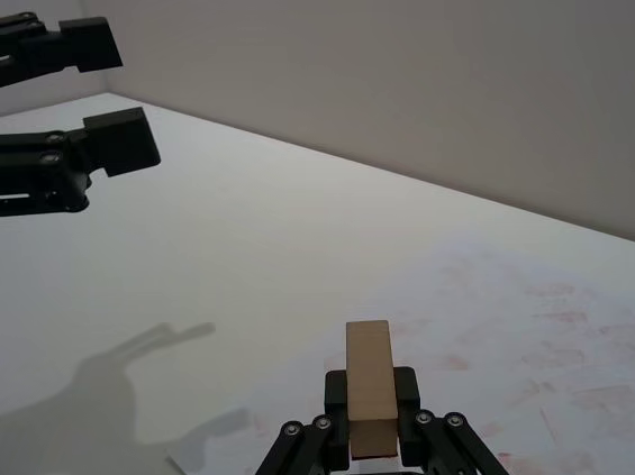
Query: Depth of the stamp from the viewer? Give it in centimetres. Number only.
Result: 16.8
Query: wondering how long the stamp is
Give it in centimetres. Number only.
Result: 5.2
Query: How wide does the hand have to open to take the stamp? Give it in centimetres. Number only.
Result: 1.9
